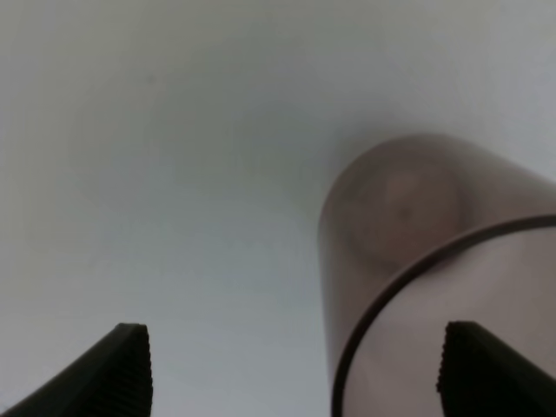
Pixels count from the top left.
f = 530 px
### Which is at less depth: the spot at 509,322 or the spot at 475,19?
The spot at 509,322 and the spot at 475,19 differ in depth, and the closer of them is the spot at 475,19.

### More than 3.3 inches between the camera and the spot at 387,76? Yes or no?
Yes.

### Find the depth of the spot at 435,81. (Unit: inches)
From the lens, the spot at 435,81 is about 6.6 inches away.

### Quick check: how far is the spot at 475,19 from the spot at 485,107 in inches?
Straight-line distance, the spot at 475,19 to the spot at 485,107: 1.1 inches.

